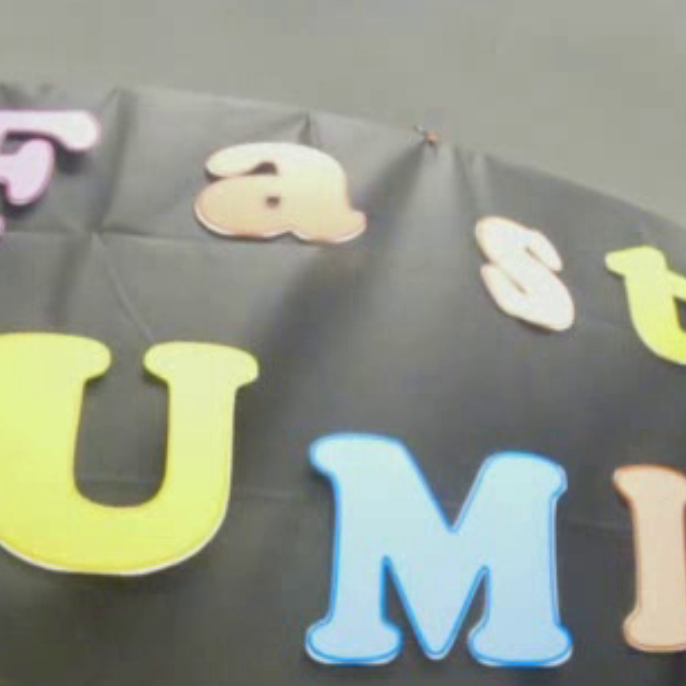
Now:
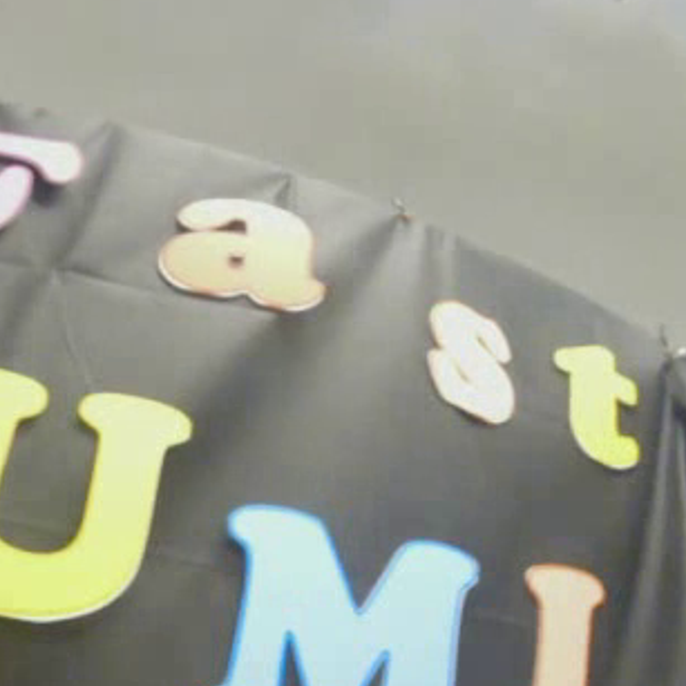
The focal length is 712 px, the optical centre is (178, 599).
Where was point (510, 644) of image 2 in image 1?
[608, 549]
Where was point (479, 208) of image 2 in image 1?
[503, 125]
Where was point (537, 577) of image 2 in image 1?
[625, 479]
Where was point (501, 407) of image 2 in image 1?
[562, 315]
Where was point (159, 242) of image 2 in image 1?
[193, 193]
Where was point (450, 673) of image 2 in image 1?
[551, 584]
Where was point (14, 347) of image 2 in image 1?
[68, 311]
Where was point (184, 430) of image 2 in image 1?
[251, 369]
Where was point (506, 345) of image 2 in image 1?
[555, 254]
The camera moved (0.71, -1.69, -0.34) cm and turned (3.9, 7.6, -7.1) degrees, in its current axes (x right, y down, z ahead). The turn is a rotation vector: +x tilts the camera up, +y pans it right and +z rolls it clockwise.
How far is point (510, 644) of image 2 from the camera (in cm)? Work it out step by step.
In image 1: (608, 549)
Lens distortion: too large to triangulate
Estimated depth ≈ 95.5 cm
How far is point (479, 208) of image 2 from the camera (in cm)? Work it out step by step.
In image 1: (503, 125)
Lens distortion: too large to triangulate
Estimated depth ≈ 122.1 cm
